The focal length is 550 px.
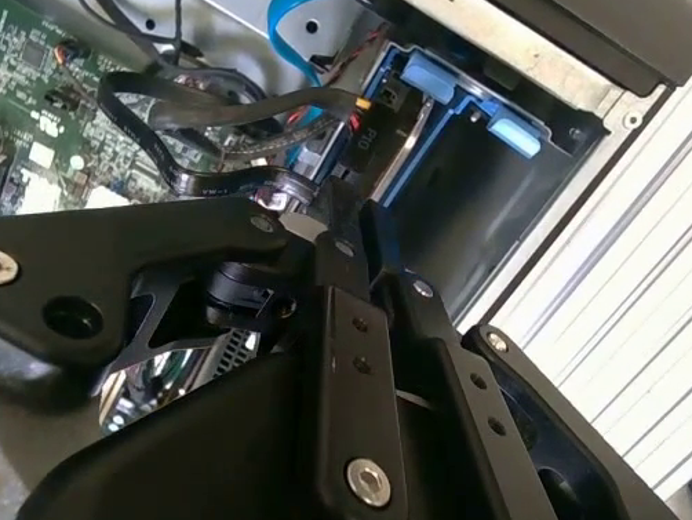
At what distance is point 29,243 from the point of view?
0.252ft

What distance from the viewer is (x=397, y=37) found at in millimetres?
165

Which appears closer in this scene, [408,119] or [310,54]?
[408,119]

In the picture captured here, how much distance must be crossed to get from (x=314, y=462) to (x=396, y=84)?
133mm

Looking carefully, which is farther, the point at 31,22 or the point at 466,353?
the point at 31,22

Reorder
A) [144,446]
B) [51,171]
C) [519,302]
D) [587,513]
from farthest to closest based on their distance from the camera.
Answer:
[519,302]
[51,171]
[587,513]
[144,446]

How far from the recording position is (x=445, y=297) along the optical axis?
0.214 meters

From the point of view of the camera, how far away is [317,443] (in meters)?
0.069

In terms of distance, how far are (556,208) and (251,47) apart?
20.4 cm

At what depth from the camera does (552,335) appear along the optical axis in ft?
1.220

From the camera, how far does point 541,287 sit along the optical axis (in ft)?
1.177

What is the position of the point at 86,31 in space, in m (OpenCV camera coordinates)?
(-0.149, -0.131, 0.302)

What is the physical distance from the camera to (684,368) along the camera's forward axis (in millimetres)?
375

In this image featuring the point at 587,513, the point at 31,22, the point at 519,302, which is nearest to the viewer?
the point at 587,513

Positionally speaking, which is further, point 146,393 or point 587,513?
point 146,393

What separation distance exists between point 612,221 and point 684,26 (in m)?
0.210

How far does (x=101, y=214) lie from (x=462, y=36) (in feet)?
0.353

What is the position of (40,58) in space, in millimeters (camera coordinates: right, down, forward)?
(-174, -115, 300)

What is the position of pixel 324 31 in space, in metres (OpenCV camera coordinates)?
(-0.008, -0.091, 0.213)

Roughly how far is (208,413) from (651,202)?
1.080ft

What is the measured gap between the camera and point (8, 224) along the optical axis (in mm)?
78

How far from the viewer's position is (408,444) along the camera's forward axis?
85mm

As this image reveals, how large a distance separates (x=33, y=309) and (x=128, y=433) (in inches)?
0.79
